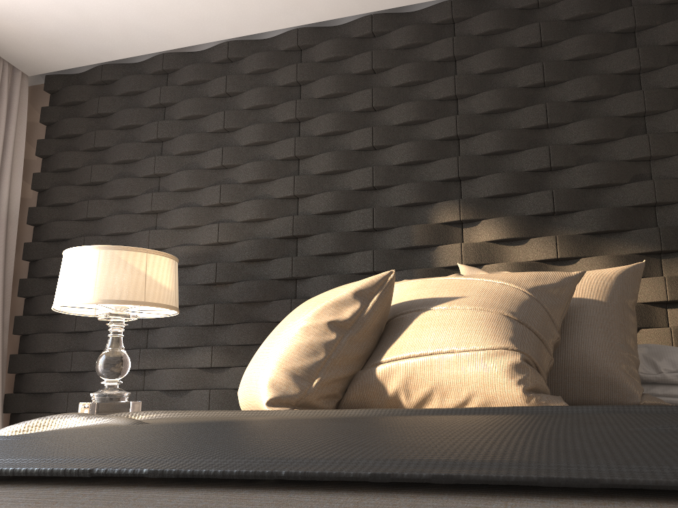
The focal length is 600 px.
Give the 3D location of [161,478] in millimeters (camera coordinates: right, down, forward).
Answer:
(-198, 252, 704)

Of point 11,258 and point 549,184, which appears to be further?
point 11,258

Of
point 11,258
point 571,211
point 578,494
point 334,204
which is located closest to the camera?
point 578,494

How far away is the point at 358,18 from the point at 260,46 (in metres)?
0.56

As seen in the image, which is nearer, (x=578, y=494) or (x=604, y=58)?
(x=578, y=494)

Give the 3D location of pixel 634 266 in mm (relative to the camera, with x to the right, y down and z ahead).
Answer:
(956, 40, 1851)

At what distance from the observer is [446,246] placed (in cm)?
258

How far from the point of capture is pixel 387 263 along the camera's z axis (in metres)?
2.67

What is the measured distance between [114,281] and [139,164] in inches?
45.0

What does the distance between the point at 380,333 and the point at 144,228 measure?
1997mm

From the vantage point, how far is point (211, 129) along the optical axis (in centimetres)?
319

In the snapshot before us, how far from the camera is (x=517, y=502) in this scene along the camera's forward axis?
513 mm

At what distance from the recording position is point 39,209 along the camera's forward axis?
350 centimetres

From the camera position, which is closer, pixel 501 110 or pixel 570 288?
pixel 570 288

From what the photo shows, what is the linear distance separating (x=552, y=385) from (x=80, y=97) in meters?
3.08

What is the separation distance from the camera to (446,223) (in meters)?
2.62

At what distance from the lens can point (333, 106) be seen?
2.97 meters

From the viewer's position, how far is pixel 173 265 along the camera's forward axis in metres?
2.56

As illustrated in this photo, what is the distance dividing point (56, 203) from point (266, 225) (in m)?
1.27

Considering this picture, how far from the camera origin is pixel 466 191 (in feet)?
8.64

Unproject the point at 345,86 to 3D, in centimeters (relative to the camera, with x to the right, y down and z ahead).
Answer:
(3, -82, 293)

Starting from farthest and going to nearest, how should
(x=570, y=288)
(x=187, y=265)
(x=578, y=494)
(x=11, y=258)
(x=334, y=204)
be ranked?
(x=11, y=258) > (x=187, y=265) > (x=334, y=204) > (x=570, y=288) > (x=578, y=494)

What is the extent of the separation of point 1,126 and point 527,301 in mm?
3151
